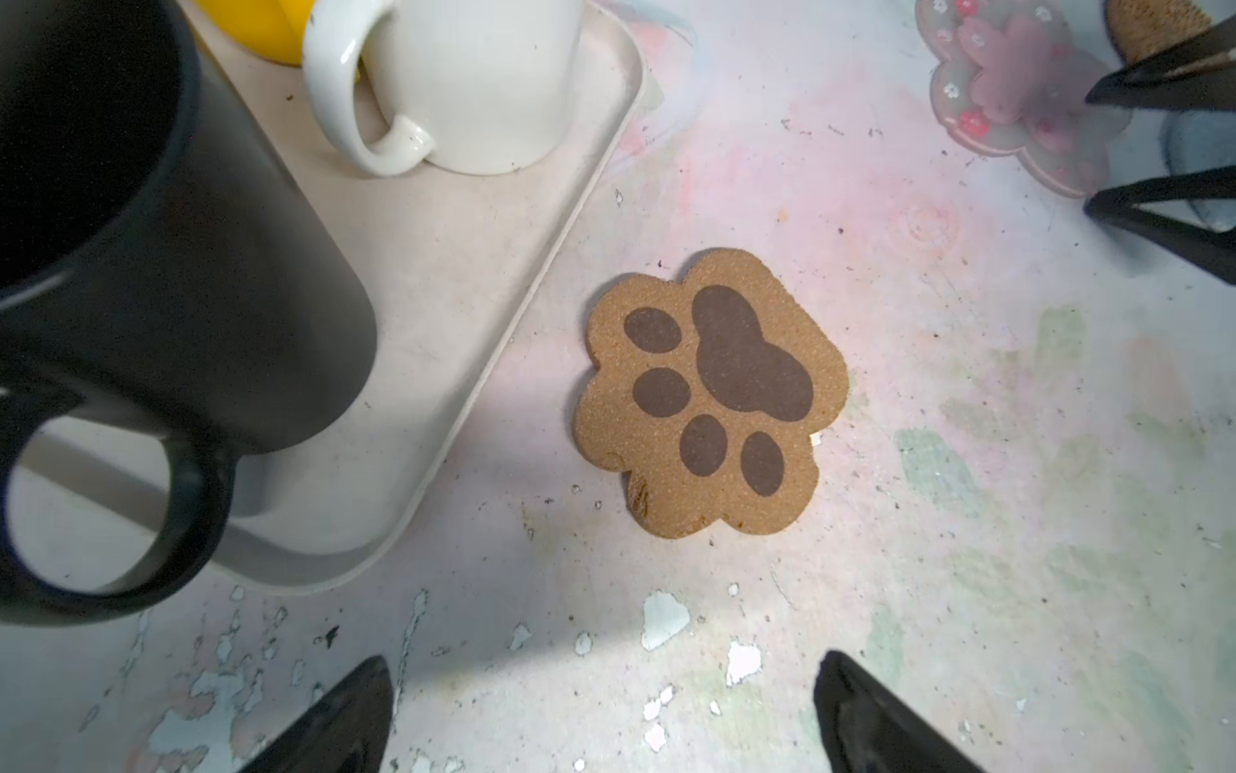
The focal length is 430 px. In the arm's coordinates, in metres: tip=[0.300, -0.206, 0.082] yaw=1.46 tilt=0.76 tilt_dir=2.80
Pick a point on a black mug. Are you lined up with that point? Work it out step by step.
Black mug: at (187, 312)
Where the gripper would land, going straight down: (564, 608)
Error right in the image ≈ -0.084 m
Error up in the image ≈ 0.063 m
Image right, in the arm's axes = (cos(yaw), sin(yaw)) = (cos(1.46), sin(1.46)) = (0.111, 0.994)
Image up, in the arm's axes = (-sin(yaw), cos(yaw)) = (-0.994, 0.111)
Move = error right × image right + error up × image up = -0.084 × (0.111, 0.994) + 0.063 × (-0.994, 0.111) = (-0.072, -0.077) m
Target = tip + move = (0.300, -0.206) + (-0.072, -0.077) = (0.228, -0.283) m
Length of the move = √((-0.072)² + (-0.077)²) = 0.105 m
Lined up (within 0.02 m)? 0.105 ≥ 0.02, so no
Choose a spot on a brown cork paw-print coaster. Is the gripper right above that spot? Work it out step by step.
Brown cork paw-print coaster: at (714, 390)
Where the gripper would land, going straight down: (564, 608)
Error right in the image ≈ 0.063 m
Error up in the image ≈ 0.081 m
Image right, in the arm's axes = (cos(yaw), sin(yaw)) = (cos(1.46), sin(1.46)) = (0.111, 0.994)
Image up, in the arm's axes = (-sin(yaw), cos(yaw)) = (-0.994, 0.111)
Move = error right × image right + error up × image up = 0.063 × (0.111, 0.994) + 0.081 × (-0.994, 0.111) = (-0.074, 0.072) m
Target = tip + move = (0.300, -0.206) + (-0.074, 0.072) = (0.226, -0.134) m
Length of the move = √((-0.074)² + 0.072²) = 0.103 m
Lined up (within 0.02 m)? 0.103 ≥ 0.02, so no
